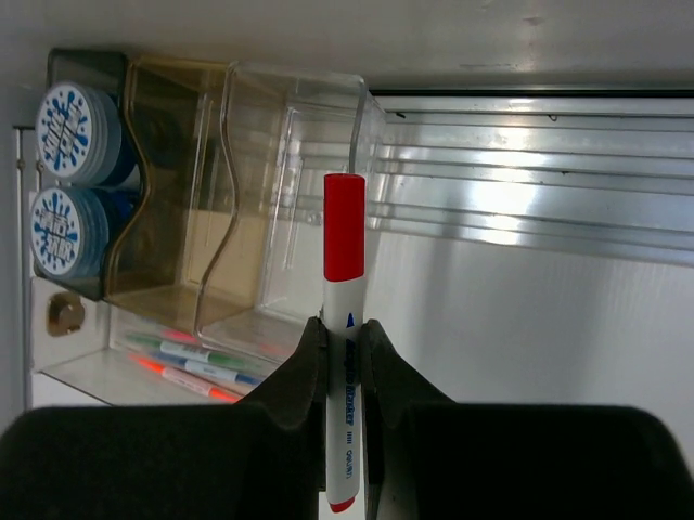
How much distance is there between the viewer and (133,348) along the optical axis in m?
0.369

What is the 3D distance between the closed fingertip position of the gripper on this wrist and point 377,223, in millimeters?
145

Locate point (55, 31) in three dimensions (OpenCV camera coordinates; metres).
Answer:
(-0.178, -0.139, 0.252)

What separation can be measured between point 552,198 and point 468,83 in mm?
91

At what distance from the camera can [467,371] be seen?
266mm

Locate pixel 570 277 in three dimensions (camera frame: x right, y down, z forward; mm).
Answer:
(122, 7, 239)

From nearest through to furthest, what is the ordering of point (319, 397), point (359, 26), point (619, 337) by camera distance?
point (319, 397), point (359, 26), point (619, 337)

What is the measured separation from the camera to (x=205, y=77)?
28.4cm

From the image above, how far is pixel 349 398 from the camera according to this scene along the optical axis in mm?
131

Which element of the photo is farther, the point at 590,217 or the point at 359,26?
the point at 590,217

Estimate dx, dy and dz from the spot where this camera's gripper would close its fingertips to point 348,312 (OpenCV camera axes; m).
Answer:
(0.001, -0.008, -0.025)

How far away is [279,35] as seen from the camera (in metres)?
0.224

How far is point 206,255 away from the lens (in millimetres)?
333

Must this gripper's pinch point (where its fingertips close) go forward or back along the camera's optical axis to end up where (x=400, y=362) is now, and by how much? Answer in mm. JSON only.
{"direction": "back", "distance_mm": 47}

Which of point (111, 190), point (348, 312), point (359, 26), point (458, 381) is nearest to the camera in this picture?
point (348, 312)

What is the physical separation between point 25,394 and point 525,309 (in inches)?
20.81

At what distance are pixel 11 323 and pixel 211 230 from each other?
311 mm

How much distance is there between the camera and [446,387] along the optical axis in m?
0.272

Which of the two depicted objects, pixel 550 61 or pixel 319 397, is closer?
pixel 319 397

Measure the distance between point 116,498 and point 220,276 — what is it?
11.44 inches

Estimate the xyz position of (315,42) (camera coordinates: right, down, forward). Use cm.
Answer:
(-2.2, -12.1, 23.1)

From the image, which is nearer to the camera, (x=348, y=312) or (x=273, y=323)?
(x=348, y=312)

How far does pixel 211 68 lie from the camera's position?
0.247 meters

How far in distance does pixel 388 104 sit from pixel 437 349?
6.50 inches

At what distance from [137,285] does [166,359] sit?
0.080 metres

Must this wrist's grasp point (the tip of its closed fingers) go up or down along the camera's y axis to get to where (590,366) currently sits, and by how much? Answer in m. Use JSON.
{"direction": "down", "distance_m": 0.036}

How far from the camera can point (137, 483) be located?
0.031 m
